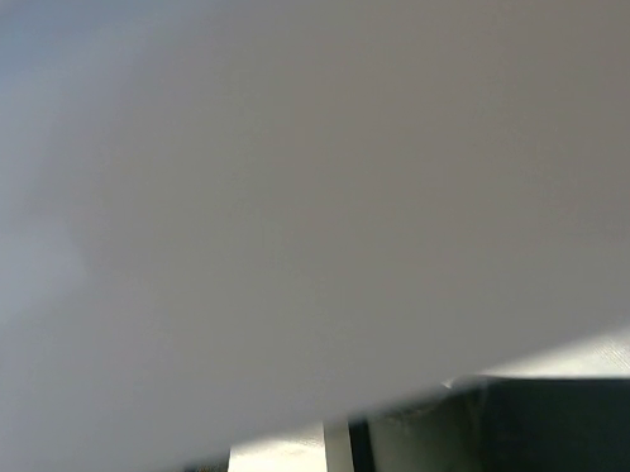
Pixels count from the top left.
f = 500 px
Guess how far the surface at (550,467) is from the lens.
~3.1 centimeters
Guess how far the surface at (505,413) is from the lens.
~3.4 centimeters
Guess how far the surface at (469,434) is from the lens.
~3.9 centimeters
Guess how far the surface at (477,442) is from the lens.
~3.8 centimeters
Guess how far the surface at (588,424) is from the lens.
~3.3 centimeters
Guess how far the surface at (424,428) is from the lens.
~4.8 centimeters
